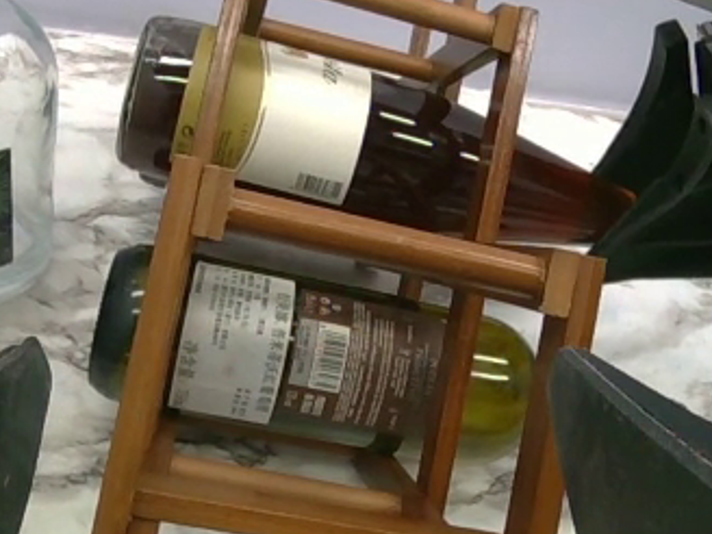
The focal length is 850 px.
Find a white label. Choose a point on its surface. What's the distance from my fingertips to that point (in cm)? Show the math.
Where the fingertips would meet: pixel (296, 368), depth ~ 14.9 cm
White label: pixel (237, 315), depth ~ 36.8 cm
Forward = object depth - fingertip depth = 36.8 - 14.9 = 21.9 cm
Right of the fingertips ~ -3.5 cm
Down from the fingertips ~ 0.5 cm
Distance = sqrt(forward**2 + right**2 + down**2) = sqrt(21.9**2 + (-3.5)**2 + 0.5**2) = 22.2 cm
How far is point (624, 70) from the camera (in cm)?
81.8
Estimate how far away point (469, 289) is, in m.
0.257
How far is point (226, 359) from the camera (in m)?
0.365
